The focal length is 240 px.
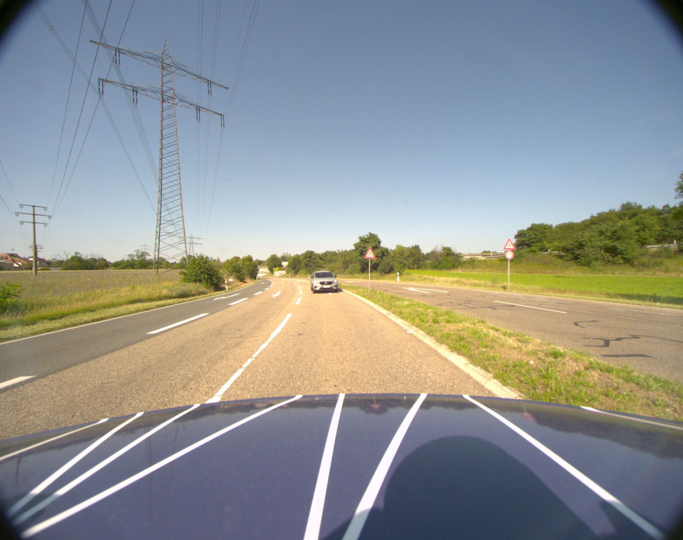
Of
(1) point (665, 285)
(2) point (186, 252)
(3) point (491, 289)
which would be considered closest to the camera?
(3) point (491, 289)

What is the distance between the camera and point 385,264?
41890 millimetres

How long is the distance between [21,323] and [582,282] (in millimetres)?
37016

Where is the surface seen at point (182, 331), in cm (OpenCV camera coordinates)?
(-480, 187, 729)

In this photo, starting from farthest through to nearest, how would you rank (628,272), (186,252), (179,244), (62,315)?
(179,244) → (186,252) → (628,272) → (62,315)

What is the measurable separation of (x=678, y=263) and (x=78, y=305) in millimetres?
65450

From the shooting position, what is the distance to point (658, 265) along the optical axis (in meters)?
35.5

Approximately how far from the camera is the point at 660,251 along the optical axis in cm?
3748

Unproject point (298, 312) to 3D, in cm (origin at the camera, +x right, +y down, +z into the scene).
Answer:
(-178, 176, 1001)

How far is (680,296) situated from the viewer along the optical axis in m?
14.2

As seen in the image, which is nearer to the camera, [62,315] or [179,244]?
[62,315]

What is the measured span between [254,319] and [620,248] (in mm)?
55927

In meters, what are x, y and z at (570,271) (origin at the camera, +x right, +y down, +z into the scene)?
(37.18, 0.24, 38.95)

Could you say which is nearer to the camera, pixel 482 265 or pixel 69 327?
pixel 69 327

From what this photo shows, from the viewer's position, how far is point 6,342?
21.4ft

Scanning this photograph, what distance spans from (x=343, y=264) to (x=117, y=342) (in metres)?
53.9

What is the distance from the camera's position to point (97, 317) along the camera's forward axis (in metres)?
10.1

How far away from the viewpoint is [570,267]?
42.3 meters

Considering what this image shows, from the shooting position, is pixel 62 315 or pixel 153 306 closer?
pixel 62 315

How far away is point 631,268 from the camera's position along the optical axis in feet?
119

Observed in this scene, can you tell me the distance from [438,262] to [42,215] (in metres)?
97.3

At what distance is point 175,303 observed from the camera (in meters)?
14.3

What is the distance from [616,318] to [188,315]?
1498 centimetres
